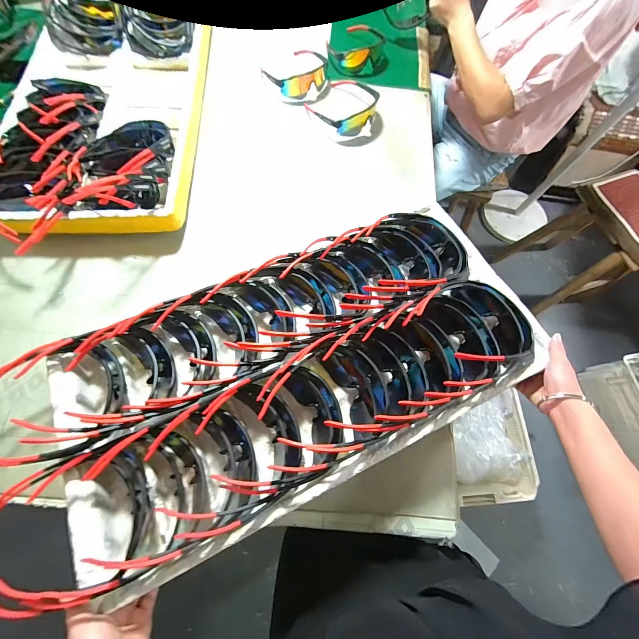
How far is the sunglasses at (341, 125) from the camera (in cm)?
71.8
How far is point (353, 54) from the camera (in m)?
0.776
